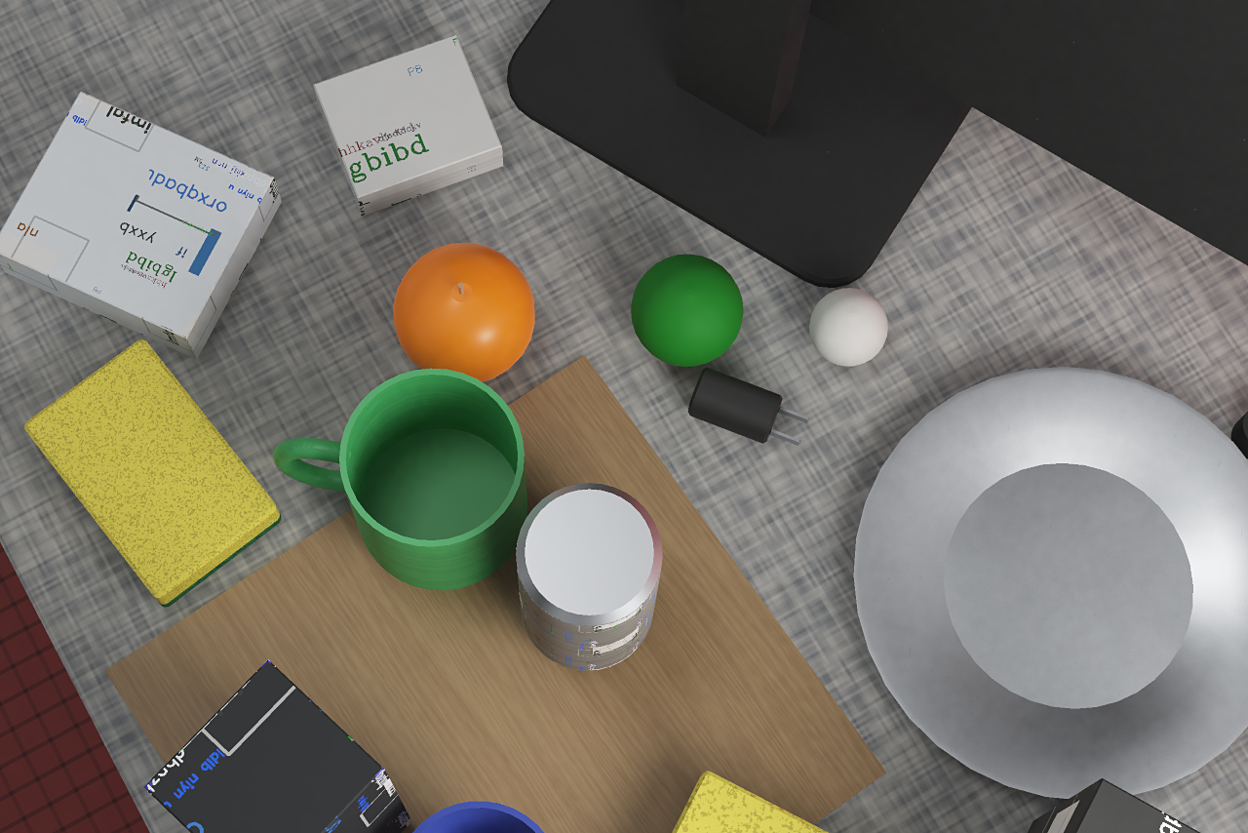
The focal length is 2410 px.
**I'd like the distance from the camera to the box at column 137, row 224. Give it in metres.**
The estimated depth of the box at column 137, row 224 from the camera is 1.21m.

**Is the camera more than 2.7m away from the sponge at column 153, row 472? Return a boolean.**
False

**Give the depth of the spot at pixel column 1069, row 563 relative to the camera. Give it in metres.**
From the lens, the spot at pixel column 1069, row 563 is about 1.21m away.

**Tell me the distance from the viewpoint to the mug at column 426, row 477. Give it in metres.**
The range from the camera to the mug at column 426, row 477 is 1.21m.

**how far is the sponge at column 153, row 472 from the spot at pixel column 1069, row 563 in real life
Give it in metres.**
Straight-line distance, the spot at pixel column 1069, row 563 to the sponge at column 153, row 472: 0.46m.

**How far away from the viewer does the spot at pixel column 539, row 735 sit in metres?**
The spot at pixel column 539, row 735 lies at roughly 1.18m from the camera.

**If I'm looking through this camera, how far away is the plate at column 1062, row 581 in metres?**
The camera sees the plate at column 1062, row 581 at a depth of 1.20m.

